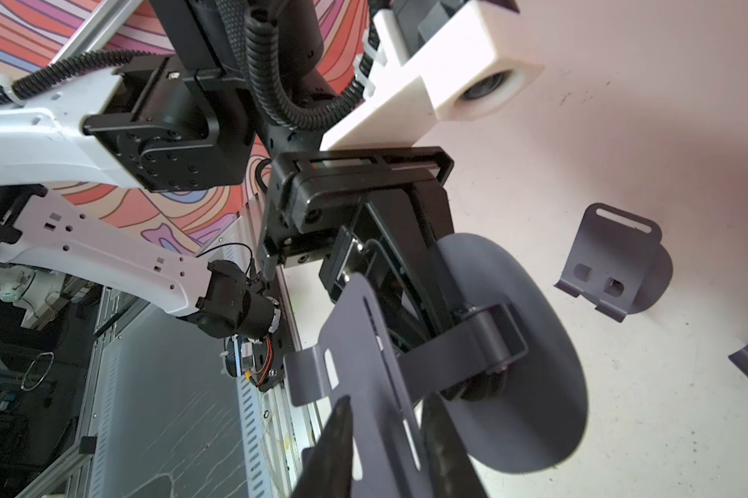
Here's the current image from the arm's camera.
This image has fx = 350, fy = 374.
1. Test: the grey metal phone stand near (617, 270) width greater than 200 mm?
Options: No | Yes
No
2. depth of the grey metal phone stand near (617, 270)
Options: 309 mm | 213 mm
309 mm
